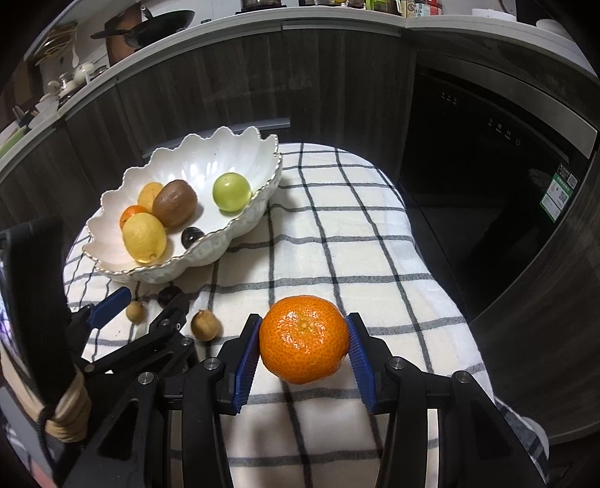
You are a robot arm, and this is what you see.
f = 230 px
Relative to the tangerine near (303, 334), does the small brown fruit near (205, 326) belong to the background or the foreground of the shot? the background
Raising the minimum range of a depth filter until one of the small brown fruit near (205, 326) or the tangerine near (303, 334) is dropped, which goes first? the tangerine
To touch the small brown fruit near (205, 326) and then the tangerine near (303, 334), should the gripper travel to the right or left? right
